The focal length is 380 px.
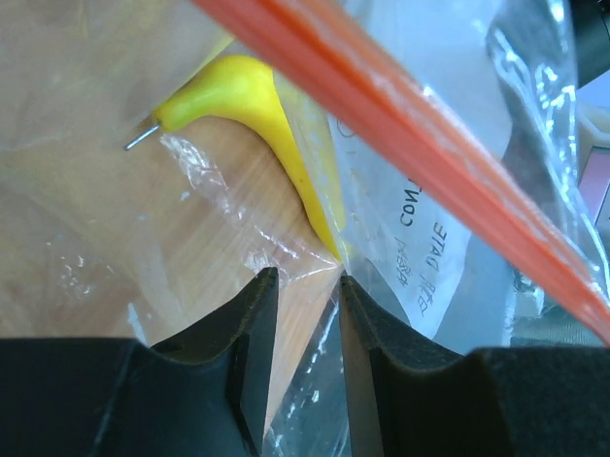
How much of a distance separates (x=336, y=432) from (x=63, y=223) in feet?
0.802

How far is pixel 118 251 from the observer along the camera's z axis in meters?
0.166

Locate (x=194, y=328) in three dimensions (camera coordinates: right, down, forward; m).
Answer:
(-0.025, 0.023, 0.087)

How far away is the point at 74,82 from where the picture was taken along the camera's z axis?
15.4cm

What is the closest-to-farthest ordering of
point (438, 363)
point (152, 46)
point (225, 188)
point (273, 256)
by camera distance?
point (438, 363) < point (152, 46) < point (225, 188) < point (273, 256)

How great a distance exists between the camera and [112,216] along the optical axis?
164mm

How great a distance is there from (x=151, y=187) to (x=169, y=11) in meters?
0.090

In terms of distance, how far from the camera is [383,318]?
0.096m

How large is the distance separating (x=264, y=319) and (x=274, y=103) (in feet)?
0.431

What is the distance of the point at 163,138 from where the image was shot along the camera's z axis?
7.28 inches

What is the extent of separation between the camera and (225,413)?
2.46 inches

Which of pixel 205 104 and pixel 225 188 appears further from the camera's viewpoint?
pixel 225 188

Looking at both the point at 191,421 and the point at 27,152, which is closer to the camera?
the point at 191,421

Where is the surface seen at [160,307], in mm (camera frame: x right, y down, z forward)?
(-69, 37, 180)

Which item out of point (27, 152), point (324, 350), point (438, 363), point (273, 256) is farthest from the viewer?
point (324, 350)

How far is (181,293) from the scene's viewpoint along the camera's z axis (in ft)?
0.622

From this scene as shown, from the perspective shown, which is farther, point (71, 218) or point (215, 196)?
point (215, 196)

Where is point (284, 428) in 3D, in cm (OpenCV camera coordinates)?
(-1.4, 13.0, 24.5)

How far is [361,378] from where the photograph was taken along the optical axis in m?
0.080

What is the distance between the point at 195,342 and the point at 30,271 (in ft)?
0.336

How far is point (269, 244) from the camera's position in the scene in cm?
23.9

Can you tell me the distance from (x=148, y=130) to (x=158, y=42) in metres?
0.045

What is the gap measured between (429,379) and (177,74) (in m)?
0.193
